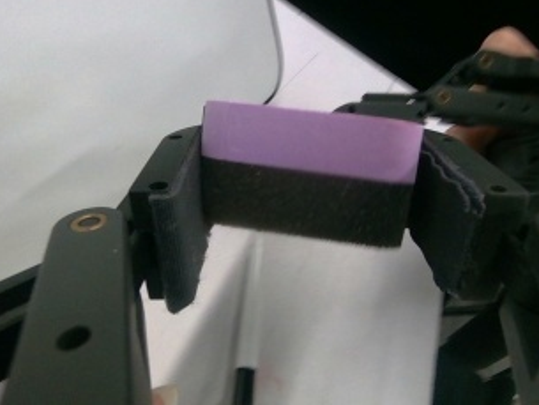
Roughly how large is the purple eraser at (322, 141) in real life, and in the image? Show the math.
Real size ~ 5.6 cm
Opposite edges: (204, 127), (418, 154)
Size in pixels = sqrt((418 - 204)**2 + (154 - 127)**2) = 216 px
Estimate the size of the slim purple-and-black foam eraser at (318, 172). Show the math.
Real size ~ 5.5 cm
Opposite edges: (202, 156), (412, 186)
Size in pixels = sqrt((412 - 202)**2 + (186 - 156)**2) = 212 px
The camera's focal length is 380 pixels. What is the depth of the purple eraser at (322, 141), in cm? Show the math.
Depth = focal length * real size / size in pixels = 380 * 5.6 / 216 = 9.9 cm
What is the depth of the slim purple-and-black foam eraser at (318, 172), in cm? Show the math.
Depth = focal length * real size / size in pixels = 380 * 5.5 / 212 = 9.9 cm
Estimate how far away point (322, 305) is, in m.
0.24
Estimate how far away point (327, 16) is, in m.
0.58
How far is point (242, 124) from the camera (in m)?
0.10
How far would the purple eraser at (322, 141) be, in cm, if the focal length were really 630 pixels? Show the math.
Depth = focal length * real size / size in pixels = 630 * 5.6 / 216 = 16.3 cm
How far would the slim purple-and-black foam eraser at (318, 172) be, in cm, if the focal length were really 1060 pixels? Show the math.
Depth = focal length * real size / size in pixels = 1060 * 5.5 / 212 = 27.5 cm
